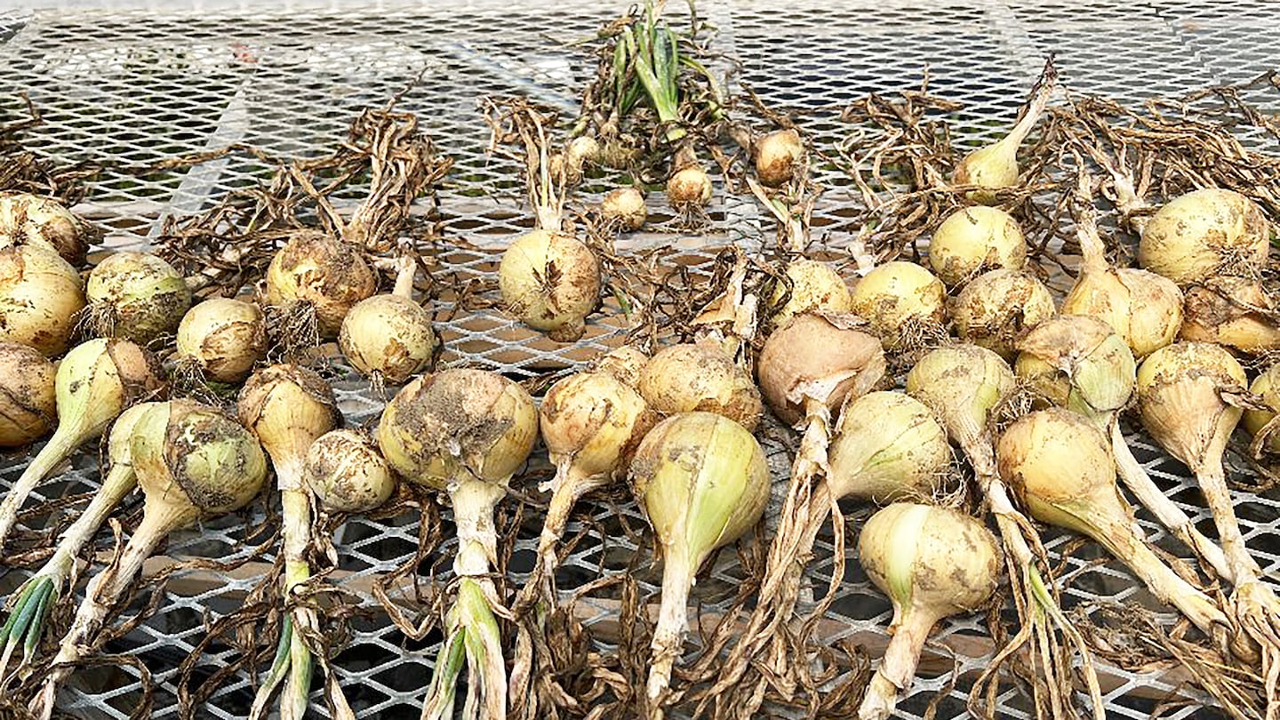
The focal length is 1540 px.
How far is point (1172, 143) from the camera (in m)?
1.184
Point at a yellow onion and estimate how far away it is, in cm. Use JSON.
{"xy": [692, 513], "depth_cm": 86.7}
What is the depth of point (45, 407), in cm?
98.0
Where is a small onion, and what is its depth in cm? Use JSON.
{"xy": [1204, 237], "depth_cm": 104.1}
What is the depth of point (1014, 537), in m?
0.866
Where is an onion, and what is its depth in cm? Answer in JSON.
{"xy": [473, 476], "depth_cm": 90.9}
